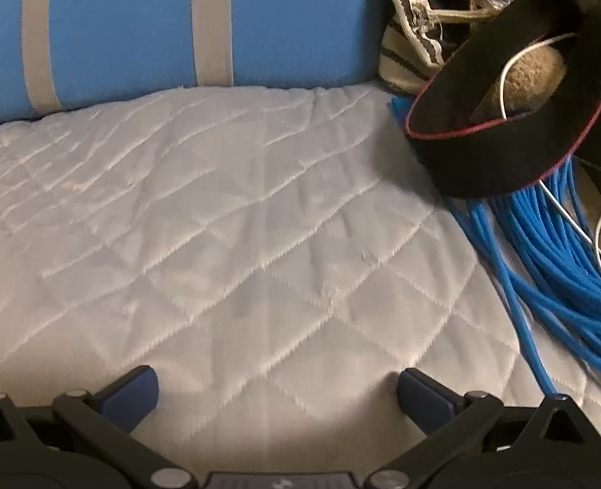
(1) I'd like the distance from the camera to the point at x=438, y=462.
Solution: 59 mm.
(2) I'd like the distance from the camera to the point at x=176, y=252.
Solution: 196 mm.
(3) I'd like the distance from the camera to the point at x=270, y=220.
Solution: 220 mm.
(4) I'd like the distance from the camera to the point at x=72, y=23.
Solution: 313 mm.
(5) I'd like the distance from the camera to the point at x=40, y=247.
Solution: 198 mm.
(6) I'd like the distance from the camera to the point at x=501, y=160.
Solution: 207 mm.
